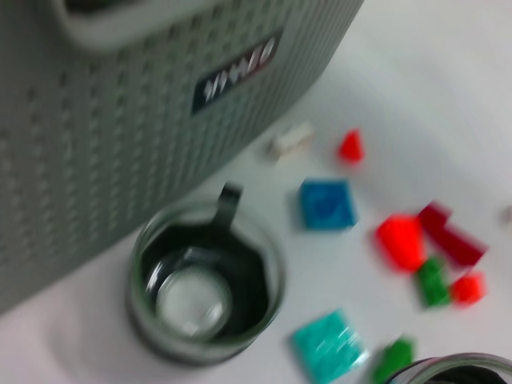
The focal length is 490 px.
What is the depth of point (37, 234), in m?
0.201
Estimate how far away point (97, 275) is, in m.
0.265
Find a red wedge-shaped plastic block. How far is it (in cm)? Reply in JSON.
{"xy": [401, 236], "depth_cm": 31.8}
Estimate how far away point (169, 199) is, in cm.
27.8
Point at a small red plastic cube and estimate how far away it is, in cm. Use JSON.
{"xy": [468, 290], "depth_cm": 31.5}
